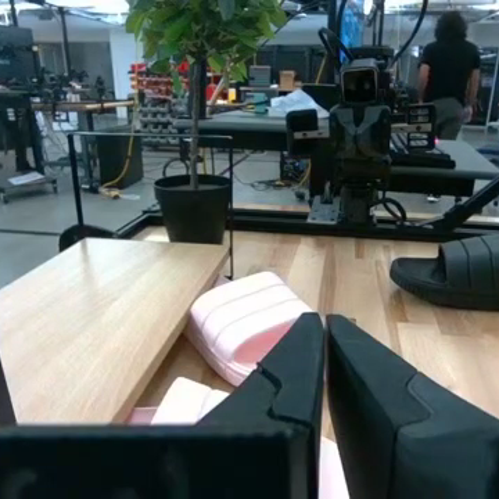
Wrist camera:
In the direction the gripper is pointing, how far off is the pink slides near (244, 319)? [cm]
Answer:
In the pointing direction, the distance still to close between the jaws and the pink slides near (244, 319) is 25.1 cm.
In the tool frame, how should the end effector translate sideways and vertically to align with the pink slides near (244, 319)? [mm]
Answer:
The alignment correction needed for the pink slides near (244, 319) in the tool frame is 44 mm to the left and 131 mm down.
